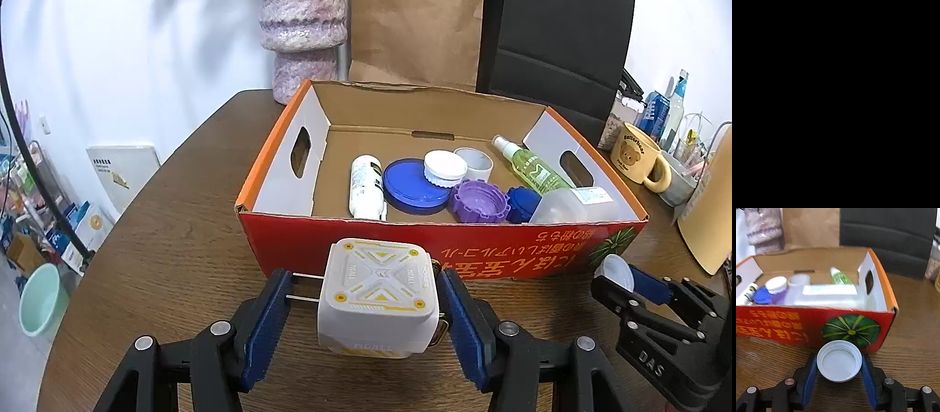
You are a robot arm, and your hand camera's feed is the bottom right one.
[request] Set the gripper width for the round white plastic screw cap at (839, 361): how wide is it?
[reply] Approximately 1.6 in
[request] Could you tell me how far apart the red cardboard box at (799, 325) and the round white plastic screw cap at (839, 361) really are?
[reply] Approximately 2.1 in
